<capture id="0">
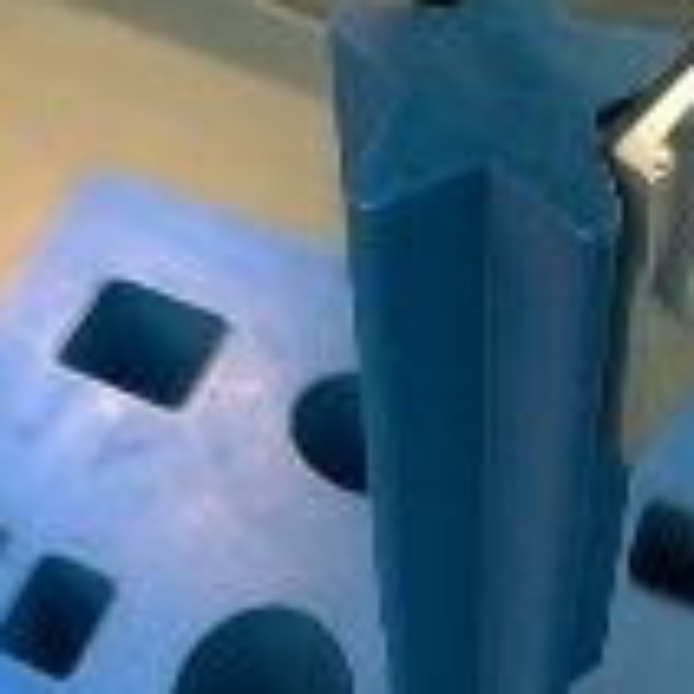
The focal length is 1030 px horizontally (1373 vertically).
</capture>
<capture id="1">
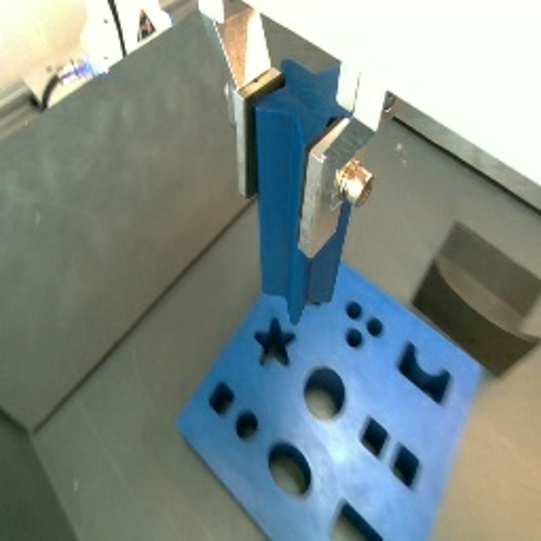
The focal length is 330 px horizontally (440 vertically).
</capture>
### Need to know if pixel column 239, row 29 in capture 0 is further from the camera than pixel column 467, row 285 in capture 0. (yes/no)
Yes.

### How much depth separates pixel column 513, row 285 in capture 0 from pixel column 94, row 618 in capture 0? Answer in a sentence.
Behind pixel column 513, row 285 in capture 0, at a greater camera distance, sits pixel column 94, row 618 in capture 0, by 0.153 m.

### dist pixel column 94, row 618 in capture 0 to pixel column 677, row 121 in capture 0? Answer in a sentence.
As the crow flies, pixel column 94, row 618 in capture 0 to pixel column 677, row 121 in capture 0 is 0.204 m.

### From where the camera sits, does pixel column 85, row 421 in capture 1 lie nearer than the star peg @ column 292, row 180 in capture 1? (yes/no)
No.

